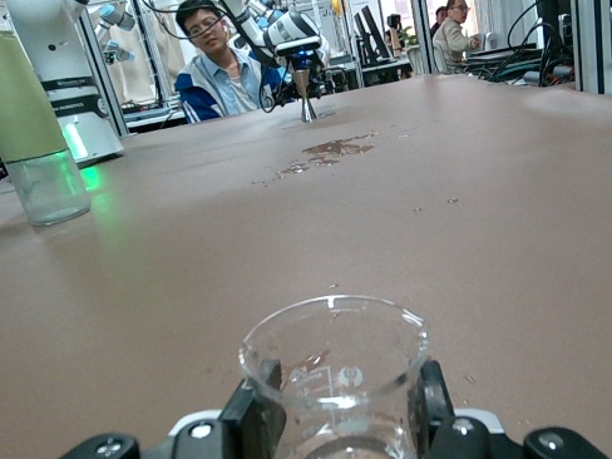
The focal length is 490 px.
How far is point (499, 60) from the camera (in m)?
1.449
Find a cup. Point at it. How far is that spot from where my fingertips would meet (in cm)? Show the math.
Where the fingertips would meet: pixel (347, 381), depth ≈ 16.4 cm
Cup: pixel (344, 415), depth ≈ 12.4 cm
Forward = object depth - fingertip depth = 12.4 - 16.4 = -4.0 cm
Right of the fingertips ≈ 0.2 cm
Down from the fingertips ≈ -0.6 cm
Total distance = √(forward² + right² + down²) = √((-4.0)² + 0.2² + (-0.6)²) = 4.0 cm
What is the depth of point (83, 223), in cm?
58.1
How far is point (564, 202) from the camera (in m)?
0.365
